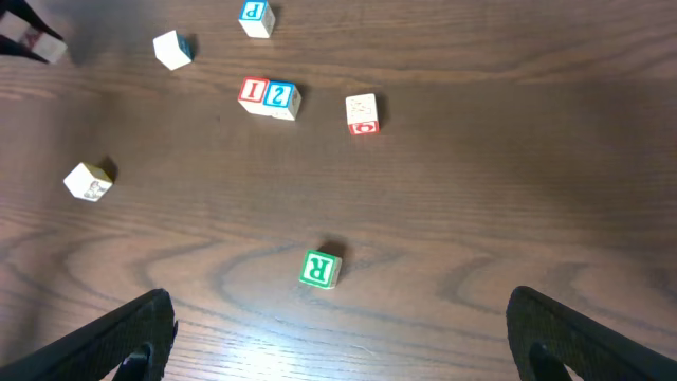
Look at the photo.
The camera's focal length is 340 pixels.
**How far is the spot at pixel x=88, y=236 from where the picture was taken, in millimeters?**
407

**Determine the distance from the spot at pixel x=459, y=155 to the spot at pixel x=193, y=89. [millimeters]**
329

**How far would I have to move to get from the spot at pixel x=88, y=236 to the spot at pixel x=167, y=269 in a straight line, in millimeters?**
119

**Camera-to-spot at pixel x=167, y=269 range, in millimeters?**
377

